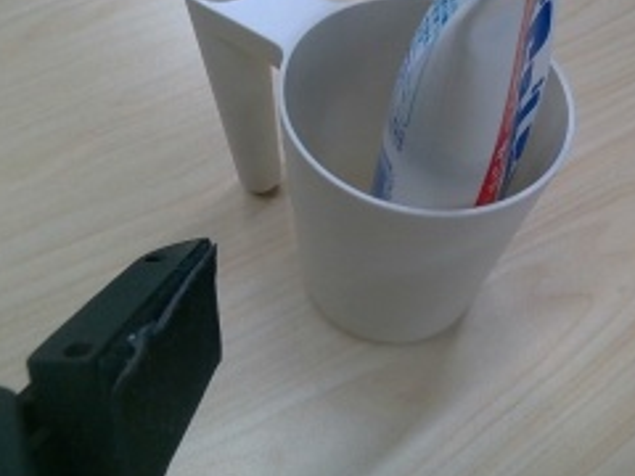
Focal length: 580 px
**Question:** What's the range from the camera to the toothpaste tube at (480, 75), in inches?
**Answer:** Close to 4.3 inches.

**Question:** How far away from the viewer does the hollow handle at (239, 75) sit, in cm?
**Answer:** That's 18.2 centimetres.

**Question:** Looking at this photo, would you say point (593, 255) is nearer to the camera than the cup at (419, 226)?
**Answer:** no

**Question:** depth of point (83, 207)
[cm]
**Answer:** I'd say 24.2 centimetres.

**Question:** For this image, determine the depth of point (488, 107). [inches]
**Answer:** 4.6 inches from the camera.

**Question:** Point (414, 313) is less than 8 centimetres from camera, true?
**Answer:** no

